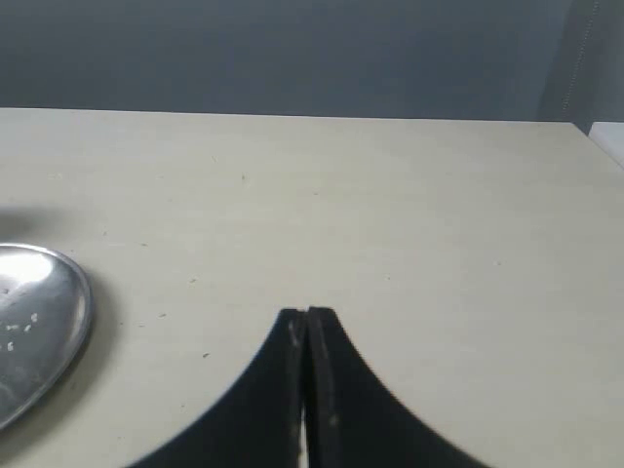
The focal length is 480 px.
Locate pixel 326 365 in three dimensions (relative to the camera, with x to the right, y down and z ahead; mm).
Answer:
(3, 28, 88)

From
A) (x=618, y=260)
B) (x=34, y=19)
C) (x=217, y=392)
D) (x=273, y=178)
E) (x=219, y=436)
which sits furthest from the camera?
(x=34, y=19)

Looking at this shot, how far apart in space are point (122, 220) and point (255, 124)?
0.240 metres

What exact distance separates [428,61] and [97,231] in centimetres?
63.2

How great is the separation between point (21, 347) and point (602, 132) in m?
0.662

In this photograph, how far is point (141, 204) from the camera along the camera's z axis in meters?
0.471

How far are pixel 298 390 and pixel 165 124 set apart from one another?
58.7 cm

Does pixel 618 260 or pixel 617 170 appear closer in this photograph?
pixel 618 260

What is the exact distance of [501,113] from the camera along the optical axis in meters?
0.901

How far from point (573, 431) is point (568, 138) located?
426 mm

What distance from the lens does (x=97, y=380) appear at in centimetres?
30.4

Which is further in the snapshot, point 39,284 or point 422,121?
point 422,121

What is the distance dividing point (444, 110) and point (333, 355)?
0.865m

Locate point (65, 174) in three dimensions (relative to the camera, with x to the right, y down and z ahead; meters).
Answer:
(-0.260, -0.042, 0.515)

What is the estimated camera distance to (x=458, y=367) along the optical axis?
12.60 inches

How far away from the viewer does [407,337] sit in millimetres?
338

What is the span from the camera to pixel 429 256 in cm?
41.3

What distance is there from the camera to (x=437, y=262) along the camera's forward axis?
40.8cm

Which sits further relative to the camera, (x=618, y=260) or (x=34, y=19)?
(x=34, y=19)

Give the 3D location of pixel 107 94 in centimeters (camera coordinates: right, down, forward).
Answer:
(-35.6, -21.0, 85.1)

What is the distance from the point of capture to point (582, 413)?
11.56 inches

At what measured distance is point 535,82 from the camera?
0.868m

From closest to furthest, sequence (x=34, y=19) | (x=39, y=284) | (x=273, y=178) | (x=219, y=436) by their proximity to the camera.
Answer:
(x=219, y=436) < (x=39, y=284) < (x=273, y=178) < (x=34, y=19)
